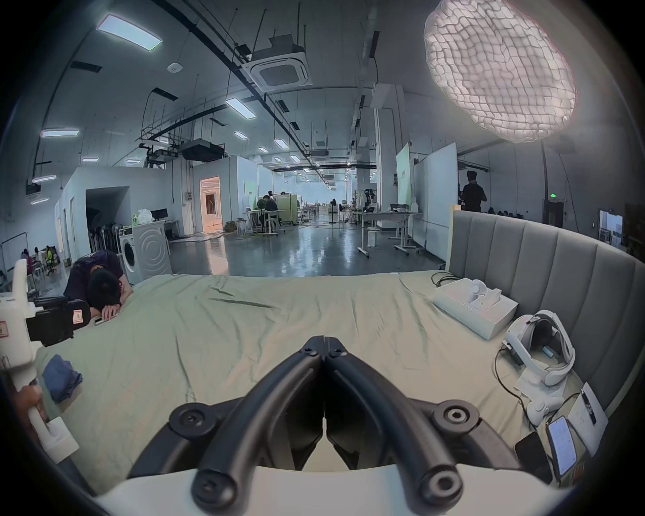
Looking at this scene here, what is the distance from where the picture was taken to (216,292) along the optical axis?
81.2cm

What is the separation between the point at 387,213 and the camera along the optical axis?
3072mm

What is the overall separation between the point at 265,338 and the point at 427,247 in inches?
140.52

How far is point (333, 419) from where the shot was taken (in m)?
0.077

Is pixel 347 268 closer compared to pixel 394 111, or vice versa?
pixel 347 268

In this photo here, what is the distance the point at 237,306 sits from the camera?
695 millimetres

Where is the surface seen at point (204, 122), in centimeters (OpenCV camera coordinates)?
(-432.9, -497.7, 498.8)

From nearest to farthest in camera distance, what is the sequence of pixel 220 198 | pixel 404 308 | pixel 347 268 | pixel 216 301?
pixel 404 308 → pixel 216 301 → pixel 347 268 → pixel 220 198

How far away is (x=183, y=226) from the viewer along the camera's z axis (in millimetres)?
6172

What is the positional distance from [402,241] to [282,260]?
7.723 feet

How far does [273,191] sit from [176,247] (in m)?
4.220

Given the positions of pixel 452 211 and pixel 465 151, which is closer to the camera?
pixel 452 211

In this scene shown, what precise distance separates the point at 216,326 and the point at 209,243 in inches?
211.95

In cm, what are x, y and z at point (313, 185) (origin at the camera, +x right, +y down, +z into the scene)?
(-33.3, -279.1, 698.4)

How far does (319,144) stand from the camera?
723.0 cm

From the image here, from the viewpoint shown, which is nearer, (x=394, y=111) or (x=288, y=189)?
(x=394, y=111)

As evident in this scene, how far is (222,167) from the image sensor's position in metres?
6.344

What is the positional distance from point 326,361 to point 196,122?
846.3 cm

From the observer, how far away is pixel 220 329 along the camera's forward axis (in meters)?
0.544

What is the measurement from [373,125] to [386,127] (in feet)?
3.429

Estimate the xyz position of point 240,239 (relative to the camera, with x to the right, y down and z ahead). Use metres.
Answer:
(-2.413, -0.557, 5.279)

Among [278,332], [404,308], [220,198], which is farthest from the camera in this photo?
[220,198]

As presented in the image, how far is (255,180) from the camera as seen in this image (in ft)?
24.018
